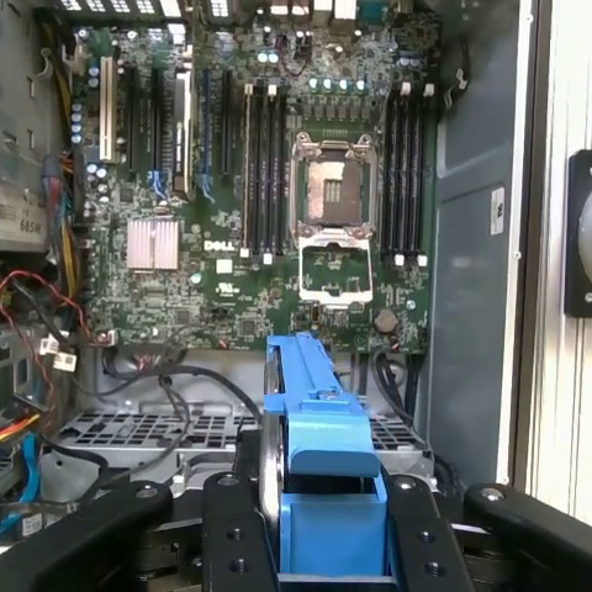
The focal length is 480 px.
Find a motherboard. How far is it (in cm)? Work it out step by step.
Pixel: (254, 154)
Endpoints: (75, 174), (431, 180)
Size in the image = sqrt((431 - 75)^2 + (180 - 174)^2) = 356 px
Physical size: about 31.5 cm
Depth = focal length * physical size / size in the image = 480 * 31.5 / 356 = 42.5 cm
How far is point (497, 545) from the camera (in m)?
0.098
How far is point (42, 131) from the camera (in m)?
0.380
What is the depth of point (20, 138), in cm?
34.6
